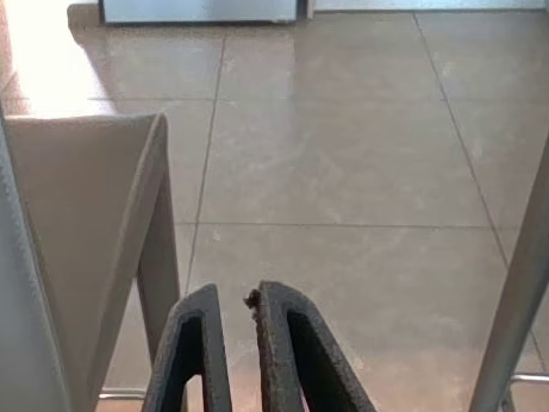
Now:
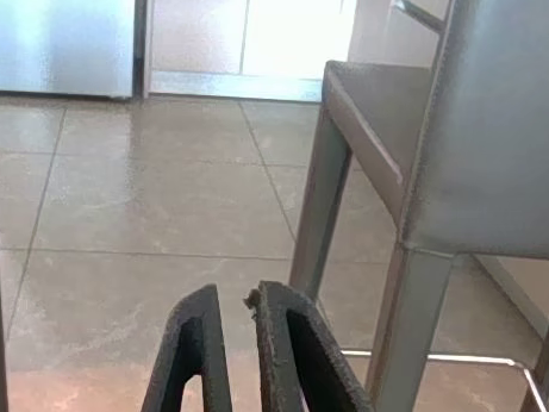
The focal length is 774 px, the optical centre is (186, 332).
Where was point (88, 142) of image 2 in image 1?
[251, 80]
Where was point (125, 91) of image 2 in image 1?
[289, 14]
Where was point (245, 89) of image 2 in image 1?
[422, 0]
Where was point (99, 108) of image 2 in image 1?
[261, 35]
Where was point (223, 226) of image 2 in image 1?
[401, 186]
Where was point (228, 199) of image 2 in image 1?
[405, 149]
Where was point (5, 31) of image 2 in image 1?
out of view
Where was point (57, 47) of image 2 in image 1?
out of view
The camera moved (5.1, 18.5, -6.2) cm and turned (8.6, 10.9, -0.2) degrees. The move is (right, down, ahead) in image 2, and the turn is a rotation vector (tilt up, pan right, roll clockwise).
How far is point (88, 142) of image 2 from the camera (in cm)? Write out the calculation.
Match in image 1: (251, 80)
Lens distortion: small
Corrected for the turn = (251, 80) rotated by (-8.6, -10.9, 0.2) degrees = (104, 203)
Parallax in y = 203 − 142 = 61 px
Pixels from centre = 203 − 332 = -129 px
Depth = (focal length × move down − pixels from centre × move ahead) / parallax = (774 × 18.5 − (-129) × (-6.2)) / 61 = (14319 − 799.8) / 61 = 13519.2 / 61 = 221.6 cm
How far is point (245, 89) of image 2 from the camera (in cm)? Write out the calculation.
Match in image 1: (422, 0)
Lens distortion: small
Corrected for the turn = (422, 0) rotated by (-8.6, -10.9, 0.2) degrees = (261, 140)
Parallax in y = 140 − 89 = 51 px
Pixels from centre = 140 − 332 = -192 px
Depth = (focal length × move down − pixels from centre × move ahead) / parallax = (774 × 18.5 − (-192) × (-6.2)) / 51 = (14319 − 1190.4) / 51 = 13128.6 / 51 = 257.4 cm
